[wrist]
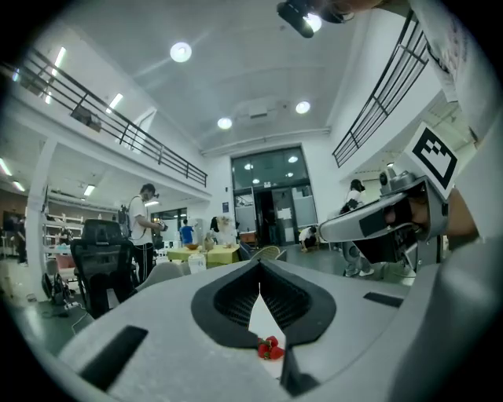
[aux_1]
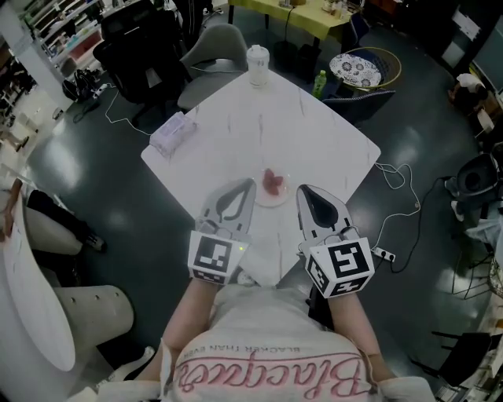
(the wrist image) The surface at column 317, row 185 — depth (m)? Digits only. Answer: 4.97
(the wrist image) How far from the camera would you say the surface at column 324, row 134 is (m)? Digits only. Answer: 5.18
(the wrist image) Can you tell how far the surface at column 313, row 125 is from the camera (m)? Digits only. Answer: 4.95
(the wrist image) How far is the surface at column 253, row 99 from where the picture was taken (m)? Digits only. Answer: 3.71
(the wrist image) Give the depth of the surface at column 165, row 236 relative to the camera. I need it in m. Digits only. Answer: 5.98
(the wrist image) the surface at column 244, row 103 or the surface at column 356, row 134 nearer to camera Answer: surface at column 356, row 134
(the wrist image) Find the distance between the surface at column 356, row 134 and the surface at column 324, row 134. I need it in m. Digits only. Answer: 2.36
